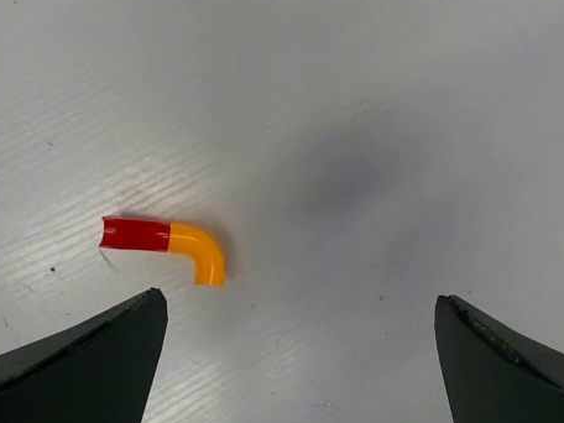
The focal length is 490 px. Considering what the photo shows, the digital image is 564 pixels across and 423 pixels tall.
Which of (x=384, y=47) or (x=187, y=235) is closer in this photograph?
(x=187, y=235)

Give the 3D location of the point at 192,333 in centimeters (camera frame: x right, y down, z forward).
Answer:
(-5.2, 7.1, 28.3)

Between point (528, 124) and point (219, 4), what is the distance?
19.9 cm

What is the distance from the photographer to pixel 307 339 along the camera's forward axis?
0.290 m

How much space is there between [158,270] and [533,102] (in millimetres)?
251

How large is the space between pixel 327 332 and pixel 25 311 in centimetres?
17.1

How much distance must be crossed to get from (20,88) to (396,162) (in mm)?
210

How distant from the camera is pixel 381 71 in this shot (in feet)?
0.939

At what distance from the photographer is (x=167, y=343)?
0.282 metres

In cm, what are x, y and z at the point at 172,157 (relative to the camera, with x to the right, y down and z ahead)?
(-6.0, -3.0, 27.7)

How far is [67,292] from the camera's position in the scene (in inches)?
10.82

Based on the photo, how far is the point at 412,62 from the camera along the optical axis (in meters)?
0.288

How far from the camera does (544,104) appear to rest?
0.977ft

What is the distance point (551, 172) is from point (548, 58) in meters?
0.071

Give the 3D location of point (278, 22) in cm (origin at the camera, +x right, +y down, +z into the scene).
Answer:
(-0.1, -10.5, 27.9)

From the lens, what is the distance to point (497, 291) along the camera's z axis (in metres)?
0.301

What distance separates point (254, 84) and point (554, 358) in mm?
226

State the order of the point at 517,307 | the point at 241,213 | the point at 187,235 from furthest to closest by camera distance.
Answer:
the point at 517,307 > the point at 241,213 > the point at 187,235

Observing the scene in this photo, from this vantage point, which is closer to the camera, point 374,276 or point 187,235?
point 187,235

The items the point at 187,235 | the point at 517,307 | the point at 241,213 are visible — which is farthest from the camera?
the point at 517,307

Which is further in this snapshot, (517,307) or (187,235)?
(517,307)

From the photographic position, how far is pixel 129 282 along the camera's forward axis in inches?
10.94

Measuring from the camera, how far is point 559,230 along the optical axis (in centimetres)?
30.3
